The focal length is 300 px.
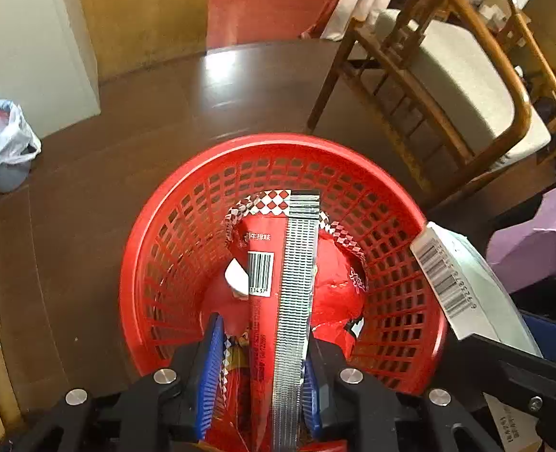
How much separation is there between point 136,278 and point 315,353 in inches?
4.10

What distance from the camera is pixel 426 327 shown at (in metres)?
0.177

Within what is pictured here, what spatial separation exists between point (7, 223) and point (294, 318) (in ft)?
3.182

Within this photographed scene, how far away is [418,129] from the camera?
608 millimetres

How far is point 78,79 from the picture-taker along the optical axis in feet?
2.181

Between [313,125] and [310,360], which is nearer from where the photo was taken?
[310,360]

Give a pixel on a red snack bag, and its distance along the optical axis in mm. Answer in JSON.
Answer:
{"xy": [292, 284], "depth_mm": 88}

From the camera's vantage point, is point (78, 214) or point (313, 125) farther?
point (313, 125)

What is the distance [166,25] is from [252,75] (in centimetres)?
45.0

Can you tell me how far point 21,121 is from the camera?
55.5 centimetres

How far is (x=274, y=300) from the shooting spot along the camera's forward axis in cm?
8.8

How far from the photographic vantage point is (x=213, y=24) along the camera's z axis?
4.650 ft

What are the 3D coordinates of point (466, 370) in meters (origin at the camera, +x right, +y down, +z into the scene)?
(0.065, 0.047, 0.076)

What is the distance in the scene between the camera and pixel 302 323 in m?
0.086

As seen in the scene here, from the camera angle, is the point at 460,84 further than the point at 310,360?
Yes

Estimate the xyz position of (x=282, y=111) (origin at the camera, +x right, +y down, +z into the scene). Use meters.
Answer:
(0.019, -0.407, 1.000)

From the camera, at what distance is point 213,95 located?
0.979 m

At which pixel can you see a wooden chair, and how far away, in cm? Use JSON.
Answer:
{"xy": [450, 59], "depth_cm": 49.9}
